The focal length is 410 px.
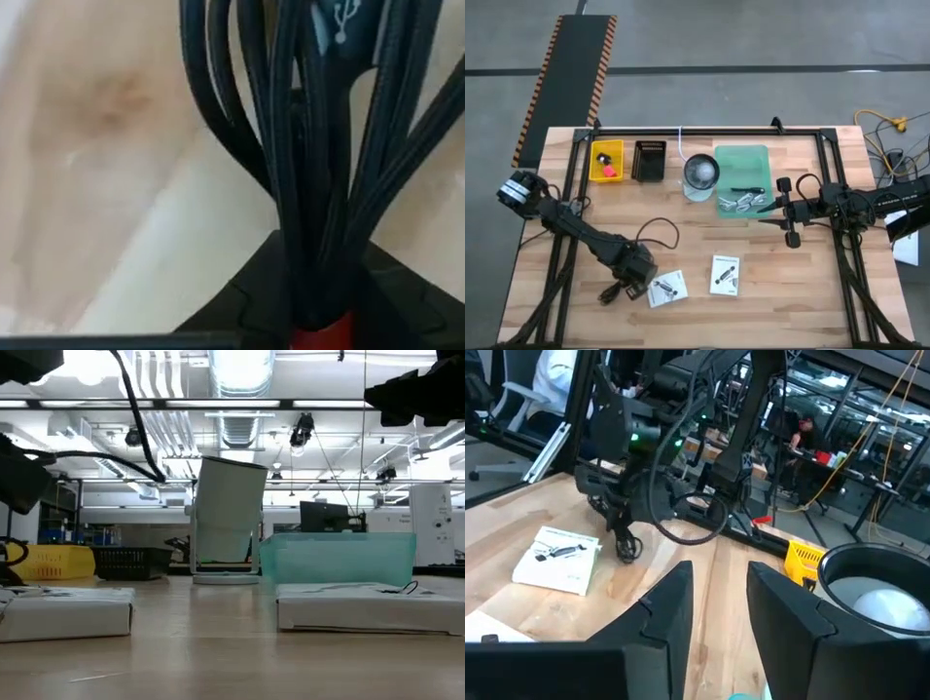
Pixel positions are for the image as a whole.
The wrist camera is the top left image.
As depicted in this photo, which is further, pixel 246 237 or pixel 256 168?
pixel 246 237

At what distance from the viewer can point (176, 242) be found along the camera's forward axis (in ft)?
0.372

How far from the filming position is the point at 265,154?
78 millimetres

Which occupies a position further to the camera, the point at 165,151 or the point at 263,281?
the point at 165,151

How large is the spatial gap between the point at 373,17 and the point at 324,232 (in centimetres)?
4.1

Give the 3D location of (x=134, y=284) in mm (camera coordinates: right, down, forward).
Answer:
(-27, 31, 120)

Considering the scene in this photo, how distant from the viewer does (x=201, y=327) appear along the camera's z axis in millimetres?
60

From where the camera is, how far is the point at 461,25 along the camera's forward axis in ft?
0.284

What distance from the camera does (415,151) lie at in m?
0.068

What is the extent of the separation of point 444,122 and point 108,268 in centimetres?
9.2

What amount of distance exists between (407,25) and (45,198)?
89 mm

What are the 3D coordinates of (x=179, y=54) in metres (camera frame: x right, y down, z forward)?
(-0.011, -0.025, 0.089)

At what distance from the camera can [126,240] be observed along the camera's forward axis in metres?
0.112

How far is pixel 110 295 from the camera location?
121 millimetres

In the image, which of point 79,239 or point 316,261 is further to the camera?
point 79,239

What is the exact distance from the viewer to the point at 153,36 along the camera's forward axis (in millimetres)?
87
